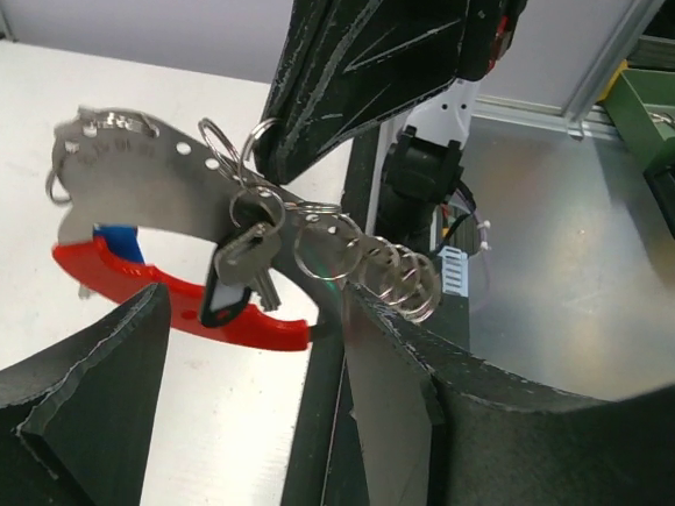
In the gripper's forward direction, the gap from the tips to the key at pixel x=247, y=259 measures 0.017 meters.
